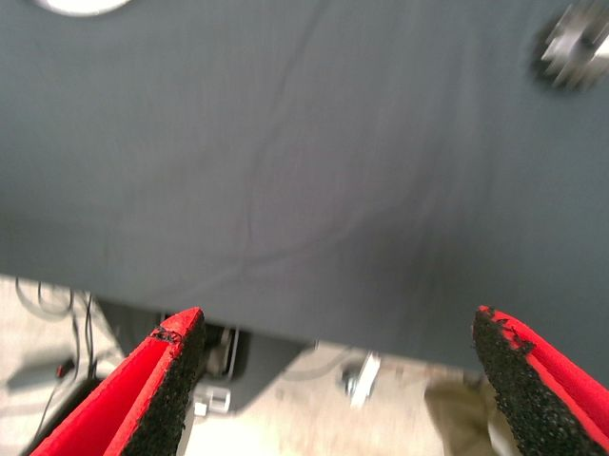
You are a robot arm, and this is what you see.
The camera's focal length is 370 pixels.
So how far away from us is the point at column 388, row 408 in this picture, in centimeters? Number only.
119.7
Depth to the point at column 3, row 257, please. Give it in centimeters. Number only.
29.5
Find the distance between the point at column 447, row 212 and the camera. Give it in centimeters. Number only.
28.6
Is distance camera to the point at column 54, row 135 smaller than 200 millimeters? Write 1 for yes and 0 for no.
0
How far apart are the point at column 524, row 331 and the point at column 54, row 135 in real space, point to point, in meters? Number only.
0.329
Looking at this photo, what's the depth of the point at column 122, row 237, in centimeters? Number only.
29.2
